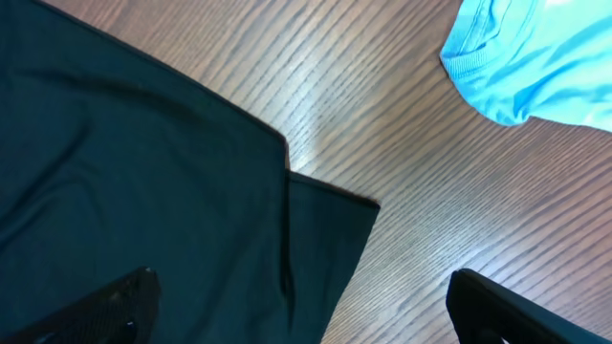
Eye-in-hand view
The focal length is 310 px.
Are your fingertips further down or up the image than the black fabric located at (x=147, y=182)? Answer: In the image, the fingertips appear further down.
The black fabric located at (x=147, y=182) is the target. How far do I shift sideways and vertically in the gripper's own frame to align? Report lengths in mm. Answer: It's 155 millimetres to the left and 67 millimetres down.
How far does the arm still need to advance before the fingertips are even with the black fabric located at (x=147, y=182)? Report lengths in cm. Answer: 20.0 centimetres ahead.
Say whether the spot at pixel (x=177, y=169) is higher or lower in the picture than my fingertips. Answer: In the picture, the spot at pixel (x=177, y=169) appears higher than the fingertips.
